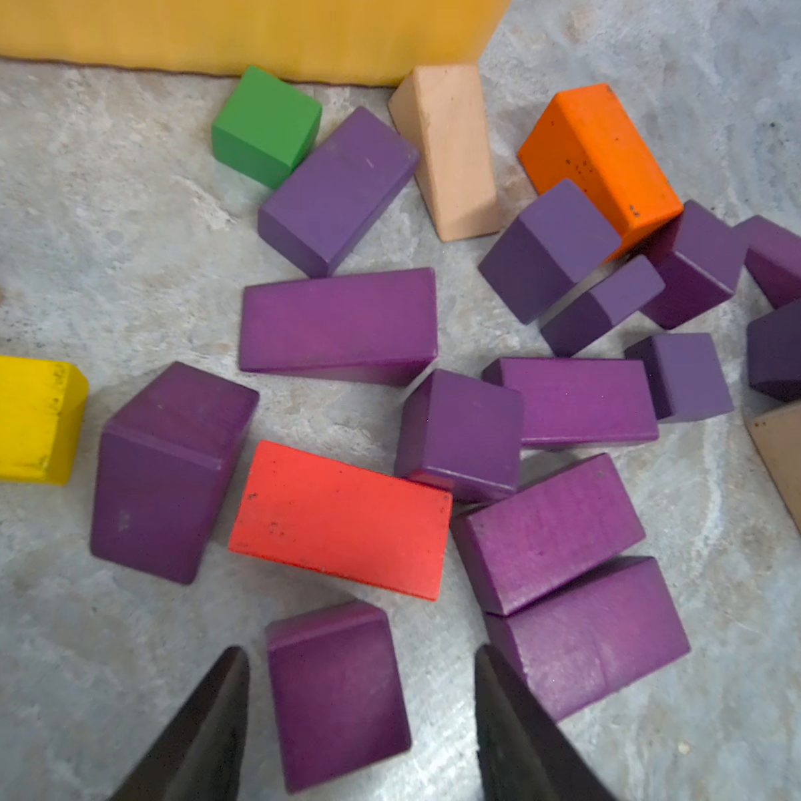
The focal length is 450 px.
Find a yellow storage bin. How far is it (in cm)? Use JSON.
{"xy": [308, 40], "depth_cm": 15.8}
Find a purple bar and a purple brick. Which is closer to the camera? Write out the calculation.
Purple bar: pixel (353, 326), depth ~ 14.0 cm
Purple brick: pixel (175, 435), depth ~ 11.1 cm
Compare the depths: 11.1 < 14.0
Closer: purple brick
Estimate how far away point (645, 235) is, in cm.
18.1
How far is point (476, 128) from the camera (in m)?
0.175
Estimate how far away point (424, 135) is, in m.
0.170
